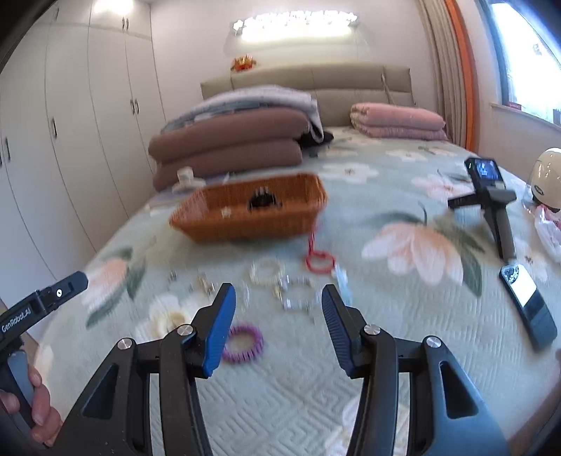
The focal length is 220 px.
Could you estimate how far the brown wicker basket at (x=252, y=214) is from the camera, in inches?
13.2 in
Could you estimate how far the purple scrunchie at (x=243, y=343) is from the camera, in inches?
8.6 in
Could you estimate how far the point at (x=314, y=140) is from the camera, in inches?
34.7 in
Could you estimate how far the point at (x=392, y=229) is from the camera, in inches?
13.8 in
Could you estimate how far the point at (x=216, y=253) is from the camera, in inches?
14.6 in
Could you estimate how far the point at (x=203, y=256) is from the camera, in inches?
14.5 in
